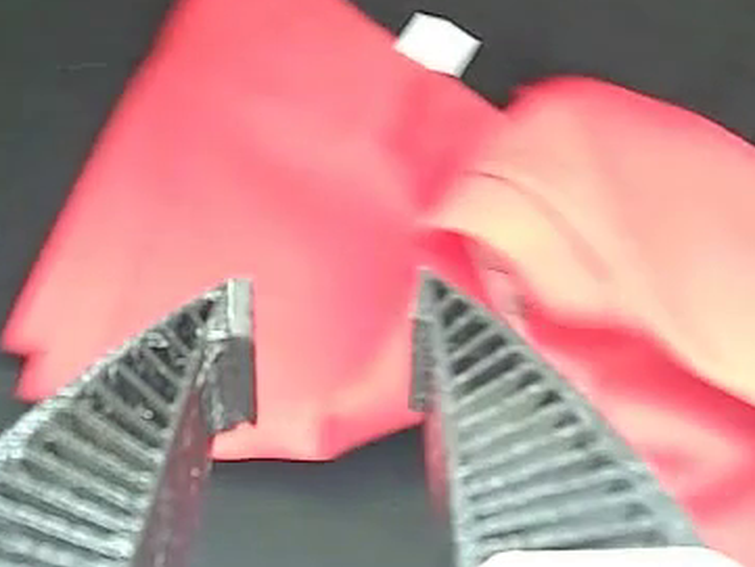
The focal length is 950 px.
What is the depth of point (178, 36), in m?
0.366
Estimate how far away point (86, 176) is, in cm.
36.8
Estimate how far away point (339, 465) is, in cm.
33.5
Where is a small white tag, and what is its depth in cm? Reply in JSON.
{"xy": [438, 42], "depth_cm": 34.0}
